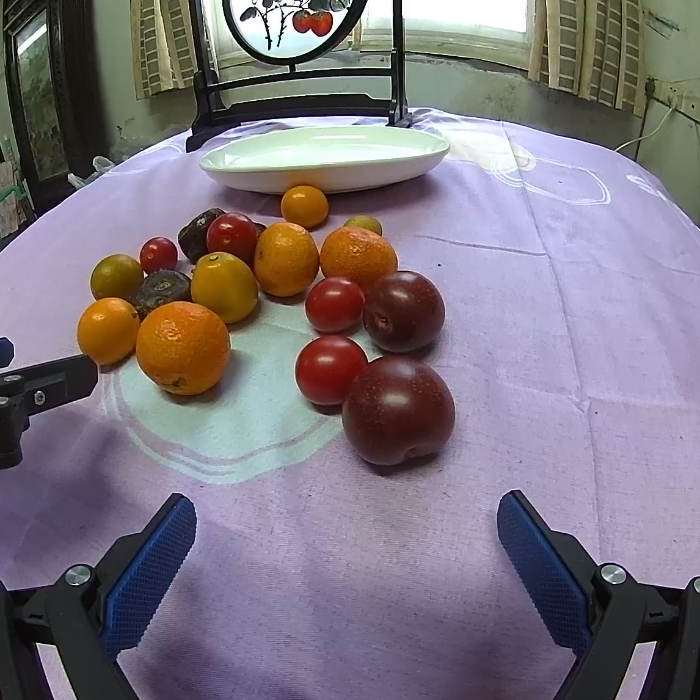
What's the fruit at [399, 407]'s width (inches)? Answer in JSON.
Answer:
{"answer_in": 1.6}
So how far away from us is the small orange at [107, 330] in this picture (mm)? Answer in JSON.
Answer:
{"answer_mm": 169}
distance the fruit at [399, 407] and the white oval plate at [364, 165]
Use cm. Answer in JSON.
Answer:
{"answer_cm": 21.0}
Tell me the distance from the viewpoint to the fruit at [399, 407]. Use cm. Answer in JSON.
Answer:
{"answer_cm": 12.3}
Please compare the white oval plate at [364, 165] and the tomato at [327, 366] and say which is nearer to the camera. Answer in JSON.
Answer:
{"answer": "tomato"}
